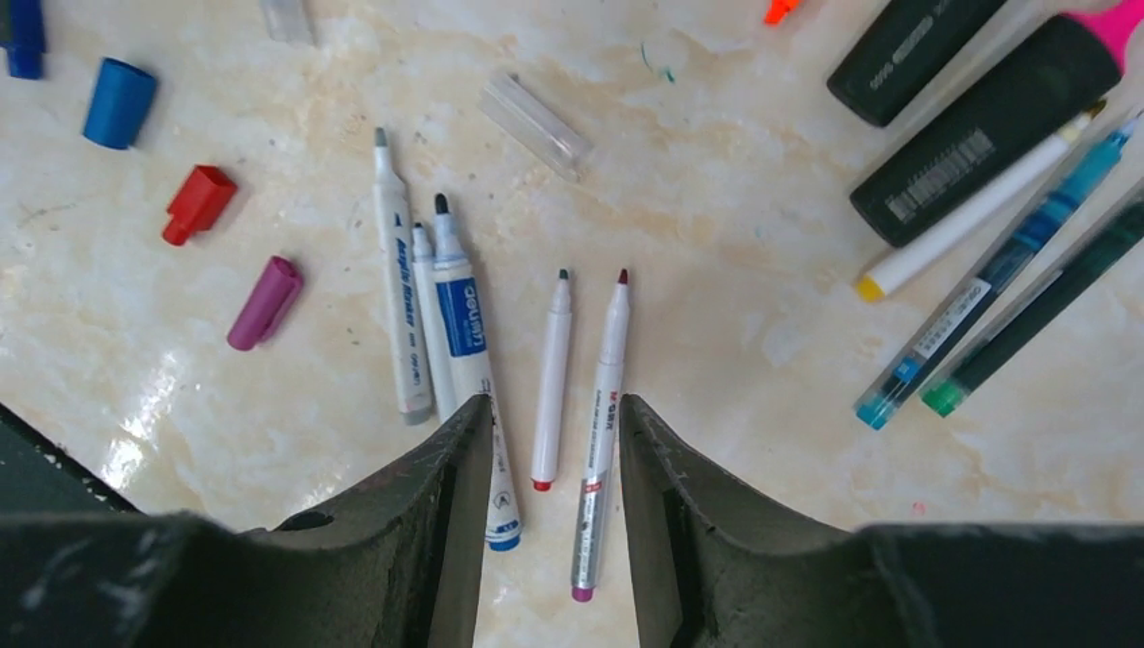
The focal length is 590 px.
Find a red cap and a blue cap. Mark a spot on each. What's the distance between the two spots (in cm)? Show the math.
Red cap: at (208, 189), depth ≈ 22.0 cm
Blue cap: at (124, 84), depth ≈ 21.6 cm
Difference across the image ≈ 4.8 cm
Depth difference = 22.0 − 21.6 = 0.4 cm
Distance = √(difference across the image² + depth difference²) = √(4.8² + 0.4²) = 4.8 cm
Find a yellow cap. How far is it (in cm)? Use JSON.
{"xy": [868, 286], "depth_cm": 19.6}
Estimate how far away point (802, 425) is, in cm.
21.5
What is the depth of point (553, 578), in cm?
24.5
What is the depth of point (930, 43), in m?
0.172
